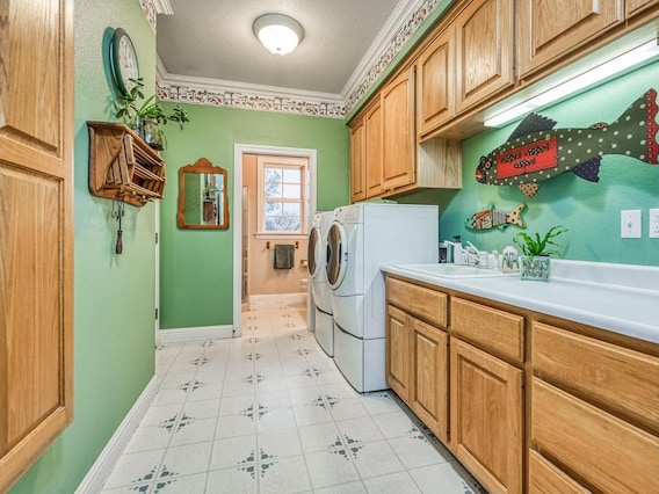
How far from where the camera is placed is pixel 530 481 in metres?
1.04

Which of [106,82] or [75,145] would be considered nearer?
[75,145]

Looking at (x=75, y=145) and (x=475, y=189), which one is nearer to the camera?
(x=75, y=145)

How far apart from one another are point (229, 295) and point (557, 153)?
302 centimetres

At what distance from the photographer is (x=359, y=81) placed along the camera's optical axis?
3231 mm

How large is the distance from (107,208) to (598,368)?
1.88m

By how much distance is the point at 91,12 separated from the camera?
1350 millimetres

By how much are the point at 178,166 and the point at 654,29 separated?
3419 millimetres

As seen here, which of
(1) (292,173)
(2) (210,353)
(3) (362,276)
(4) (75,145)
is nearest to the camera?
(4) (75,145)

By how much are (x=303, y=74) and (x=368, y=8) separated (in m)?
1.07

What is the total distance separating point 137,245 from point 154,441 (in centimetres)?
104

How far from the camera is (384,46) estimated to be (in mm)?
2654

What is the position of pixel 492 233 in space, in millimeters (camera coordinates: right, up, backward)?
(1024, 83, -2064)

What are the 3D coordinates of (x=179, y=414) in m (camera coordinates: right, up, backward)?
(-0.88, -0.98, -1.95)

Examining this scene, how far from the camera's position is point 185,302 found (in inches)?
133

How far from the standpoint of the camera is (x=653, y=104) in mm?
1224

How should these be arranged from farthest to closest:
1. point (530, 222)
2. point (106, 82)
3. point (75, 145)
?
point (530, 222), point (106, 82), point (75, 145)

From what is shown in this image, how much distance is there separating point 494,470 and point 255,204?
468cm

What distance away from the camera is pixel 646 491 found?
73cm

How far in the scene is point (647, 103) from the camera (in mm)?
1239

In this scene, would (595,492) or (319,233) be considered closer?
(595,492)

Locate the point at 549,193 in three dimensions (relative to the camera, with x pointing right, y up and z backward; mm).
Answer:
(1107, 271, -1651)

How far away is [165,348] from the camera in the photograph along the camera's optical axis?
3.13 meters
